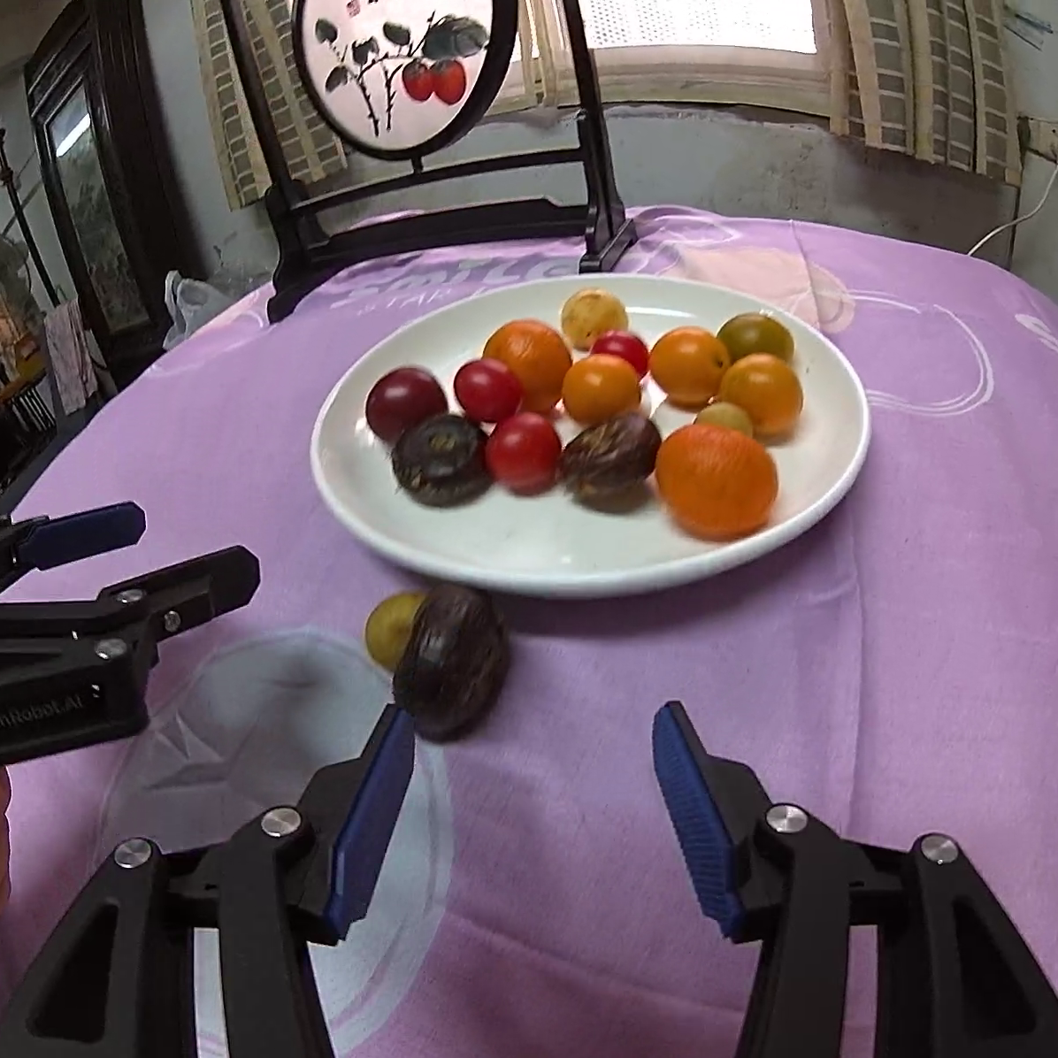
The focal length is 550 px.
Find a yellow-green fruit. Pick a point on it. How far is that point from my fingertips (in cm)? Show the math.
Where the fingertips would meet: at (542, 727), depth ≈ 12.9 cm
Yellow-green fruit: at (389, 624), depth ≈ 17.2 cm
Forward = object depth - fingertip depth = 17.2 - 12.9 = 4.3 cm
Right of the fingertips ≈ -4.9 cm
Down from the fingertips ≈ -2.1 cm
Straight-line distance = √(forward² + right² + down²) = √(4.3² + (-4.9)² + (-2.1)²) = 6.8 cm
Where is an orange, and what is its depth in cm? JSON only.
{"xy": [718, 480], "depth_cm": 16.9}
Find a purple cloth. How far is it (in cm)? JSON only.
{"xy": [1003, 653], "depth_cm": 13.5}
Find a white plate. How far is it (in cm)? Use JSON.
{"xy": [555, 548], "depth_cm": 20.0}
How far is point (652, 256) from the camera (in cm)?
40.0
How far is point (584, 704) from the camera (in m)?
0.16
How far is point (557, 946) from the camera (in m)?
0.12
